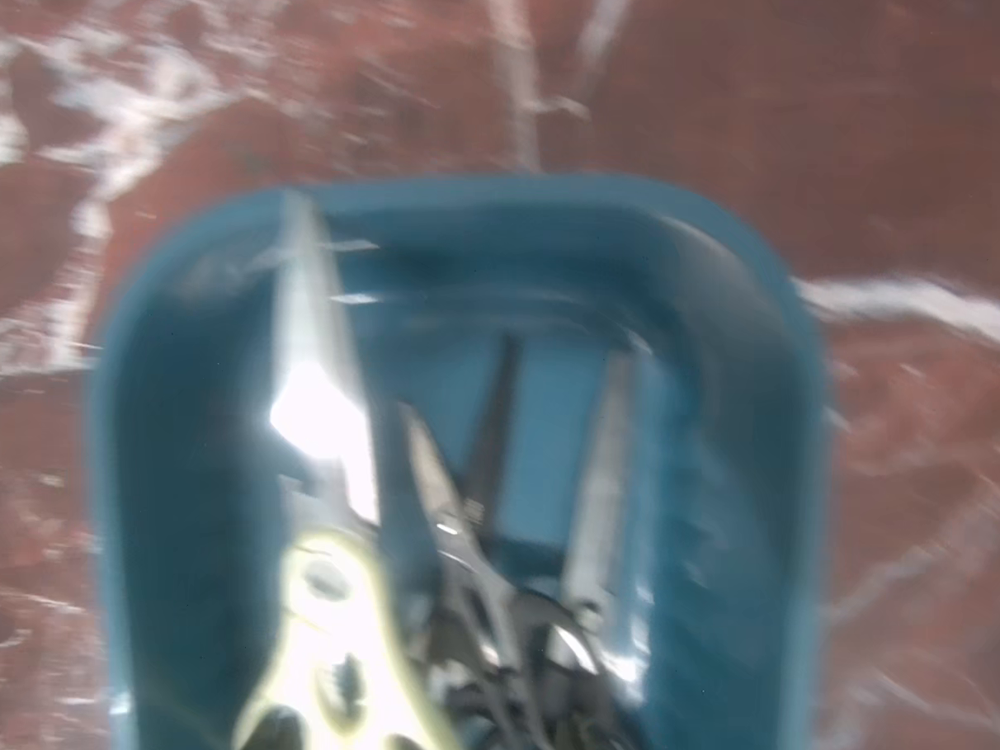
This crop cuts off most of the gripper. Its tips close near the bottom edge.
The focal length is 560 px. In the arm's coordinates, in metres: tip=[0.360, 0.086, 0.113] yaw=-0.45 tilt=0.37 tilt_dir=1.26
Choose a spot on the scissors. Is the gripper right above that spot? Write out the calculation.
Scissors: pixel (341, 629)
Where the gripper would land: (442, 562)
Error right in the picture ≈ -0.026 m
Error up in the picture ≈ -0.005 m
Picture right, in the arm's axes = (cos(yaw), sin(yaw)) = (cos(-0.45), sin(-0.45)) = (0.900, -0.435)
Picture up, in the arm's axes = (-sin(yaw), cos(yaw)) = (0.435, 0.900)
Move = error right × picture right + error up × picture up = -0.026 × (0.900, -0.435) + (-0.005) × (0.435, 0.900) = (-0.026, 0.007) m
New position = tip + move = (0.360, 0.086) + (-0.026, 0.007) = (0.334, 0.093) m
Length of the move = √((-0.026)² + 0.007²) = 0.027 m
Lined up (within 0.02 m)? 0.027 ≥ 0.02, so no
